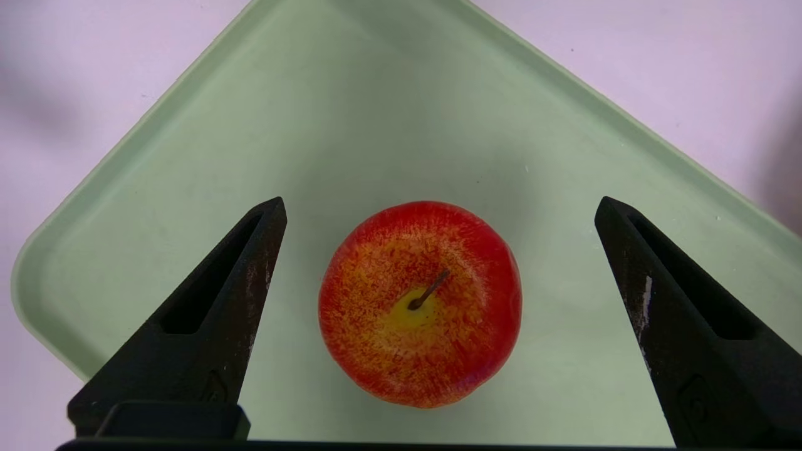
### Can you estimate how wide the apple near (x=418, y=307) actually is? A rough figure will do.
It's about 7 cm across.

